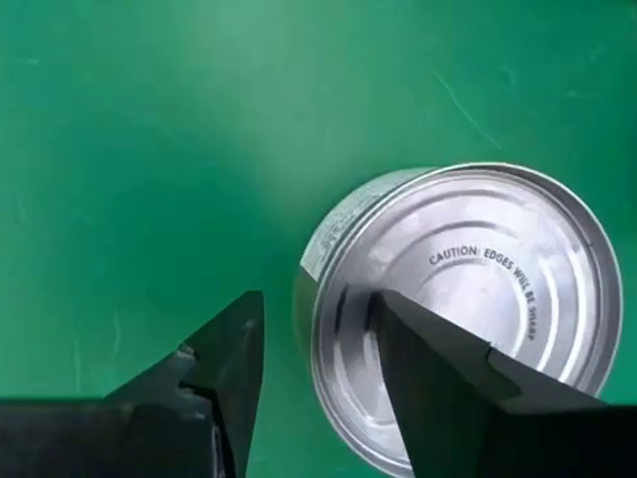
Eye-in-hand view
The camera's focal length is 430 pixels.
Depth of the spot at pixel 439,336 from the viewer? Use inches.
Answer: The depth is 3.2 inches.
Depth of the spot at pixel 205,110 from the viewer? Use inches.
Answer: The depth is 4.8 inches.
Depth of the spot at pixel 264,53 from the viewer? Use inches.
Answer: The depth is 4.9 inches.
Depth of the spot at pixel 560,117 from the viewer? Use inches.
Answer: The depth is 5.9 inches.
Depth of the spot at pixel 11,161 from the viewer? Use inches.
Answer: The depth is 4.4 inches.
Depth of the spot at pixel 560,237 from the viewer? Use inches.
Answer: The depth is 4.7 inches.
